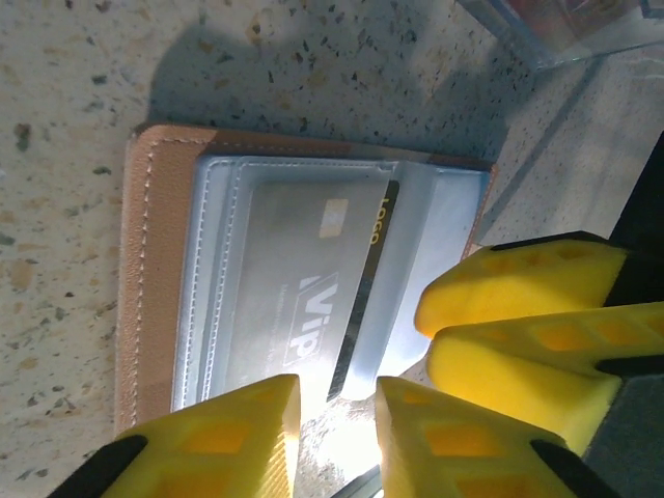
What is the depth value of the spot at pixel x=171, y=387 (centimeters)?
=> 9.7
what's the real distance the spot at pixel x=201, y=412 to the spot at pixel x=468, y=420
Answer in centimeters.
=> 4.6
How far from the camera would you say the spot at pixel x=166, y=63 is (centimeters)?
=> 7.4
